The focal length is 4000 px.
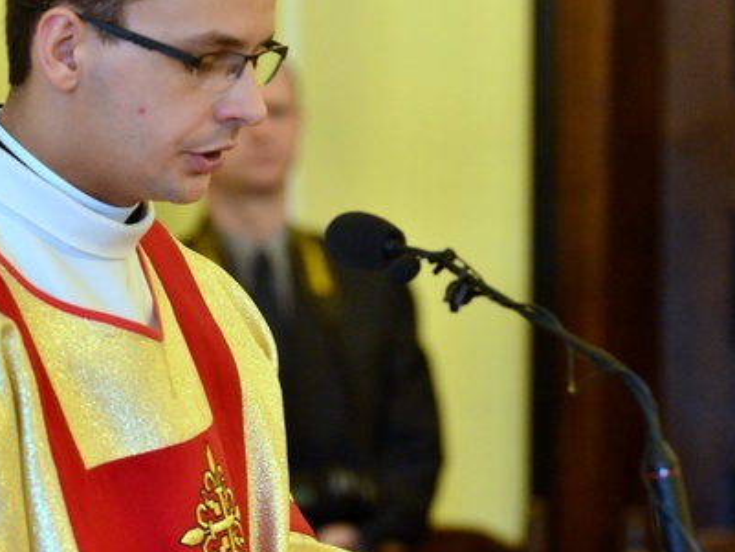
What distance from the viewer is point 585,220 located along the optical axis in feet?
41.0

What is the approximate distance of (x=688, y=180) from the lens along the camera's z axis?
1299cm

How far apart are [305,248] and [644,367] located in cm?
352

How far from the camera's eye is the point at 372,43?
12545 millimetres

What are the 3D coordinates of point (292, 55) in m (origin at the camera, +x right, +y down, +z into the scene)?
(-0.23, -0.69, 12.49)

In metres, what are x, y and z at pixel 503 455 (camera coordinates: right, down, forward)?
(0.44, 0.58, 12.84)

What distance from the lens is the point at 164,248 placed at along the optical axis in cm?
504

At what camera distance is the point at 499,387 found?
12.8m

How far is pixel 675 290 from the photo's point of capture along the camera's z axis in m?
13.1

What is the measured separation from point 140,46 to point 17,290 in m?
0.29

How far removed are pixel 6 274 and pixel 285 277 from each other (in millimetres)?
5164

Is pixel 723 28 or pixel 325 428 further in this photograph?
pixel 723 28

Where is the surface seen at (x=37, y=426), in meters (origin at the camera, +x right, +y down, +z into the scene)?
(-0.34, 0.15, 4.13)

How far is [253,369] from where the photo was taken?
5063 millimetres

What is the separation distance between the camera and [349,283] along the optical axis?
973 centimetres

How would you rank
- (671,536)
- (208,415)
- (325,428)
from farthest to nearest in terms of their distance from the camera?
1. (325,428)
2. (208,415)
3. (671,536)

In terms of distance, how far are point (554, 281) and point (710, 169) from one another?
2.66 ft

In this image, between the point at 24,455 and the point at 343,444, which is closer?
the point at 24,455

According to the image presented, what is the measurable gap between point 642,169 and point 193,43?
8581 millimetres

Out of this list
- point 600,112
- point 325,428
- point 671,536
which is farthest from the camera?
point 600,112

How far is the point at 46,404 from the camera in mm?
4235

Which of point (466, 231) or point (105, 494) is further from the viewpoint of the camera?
point (466, 231)

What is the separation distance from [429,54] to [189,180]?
8.23 meters
